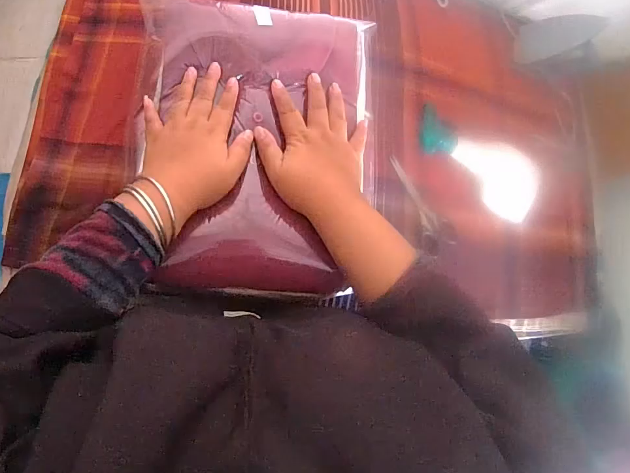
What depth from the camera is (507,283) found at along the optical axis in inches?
23.88

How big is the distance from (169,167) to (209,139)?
0.049 metres

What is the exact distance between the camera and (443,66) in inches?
24.01

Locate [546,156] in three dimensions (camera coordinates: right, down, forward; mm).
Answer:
(433, -146, 645)

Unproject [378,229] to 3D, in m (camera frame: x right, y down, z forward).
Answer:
(0.061, -0.007, 0.380)

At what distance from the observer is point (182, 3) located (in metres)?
0.396

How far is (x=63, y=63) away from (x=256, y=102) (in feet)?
0.910

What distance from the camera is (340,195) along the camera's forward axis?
386 millimetres

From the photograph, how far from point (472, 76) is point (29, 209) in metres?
0.702

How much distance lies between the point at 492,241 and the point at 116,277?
0.534 meters

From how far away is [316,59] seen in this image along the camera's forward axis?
427 millimetres

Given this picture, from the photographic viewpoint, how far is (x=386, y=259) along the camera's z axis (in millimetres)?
369

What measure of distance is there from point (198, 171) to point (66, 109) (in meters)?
0.243

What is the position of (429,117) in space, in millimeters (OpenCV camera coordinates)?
(181, -181, 584)

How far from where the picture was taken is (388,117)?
56.9 cm

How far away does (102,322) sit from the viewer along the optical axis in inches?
10.96

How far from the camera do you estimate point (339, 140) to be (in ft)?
1.363
